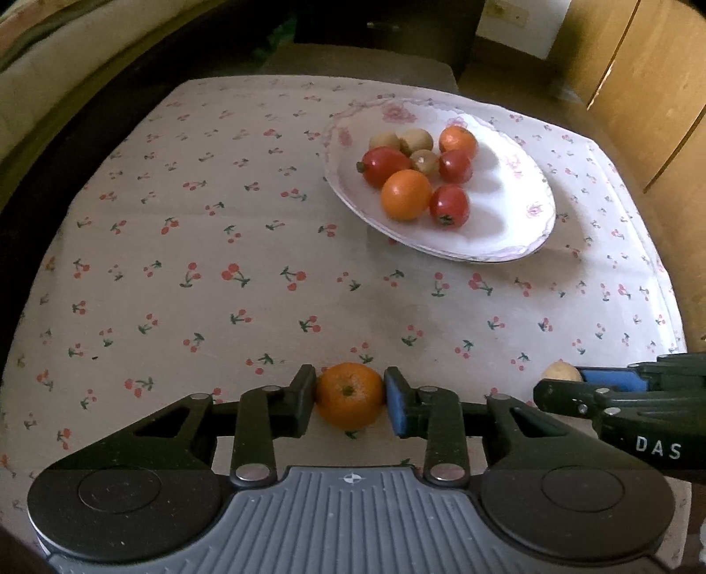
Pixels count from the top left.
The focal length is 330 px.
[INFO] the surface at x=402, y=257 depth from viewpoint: 21.7 cm
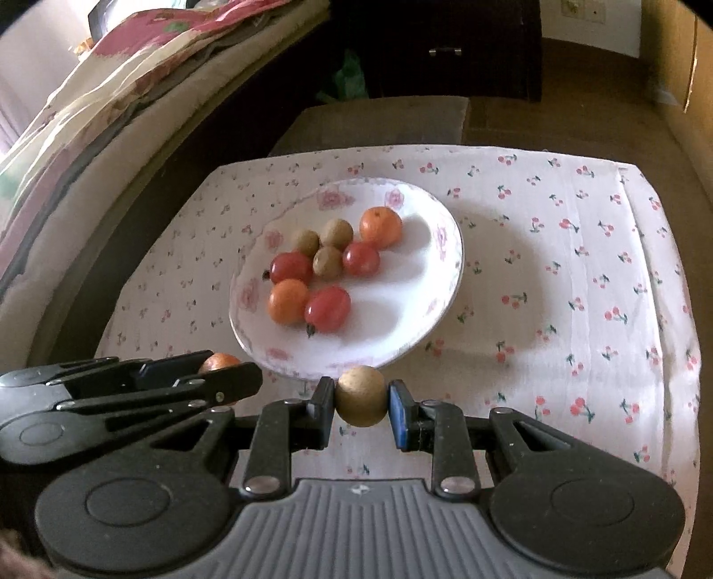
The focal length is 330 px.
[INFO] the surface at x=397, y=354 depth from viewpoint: 19.2 cm
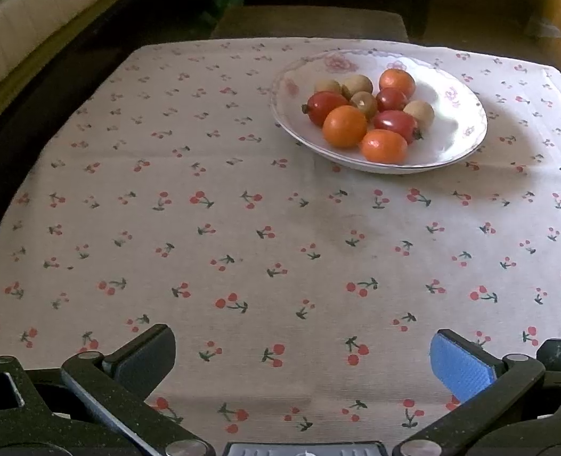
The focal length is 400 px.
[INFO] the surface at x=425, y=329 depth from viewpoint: 22.0 cm
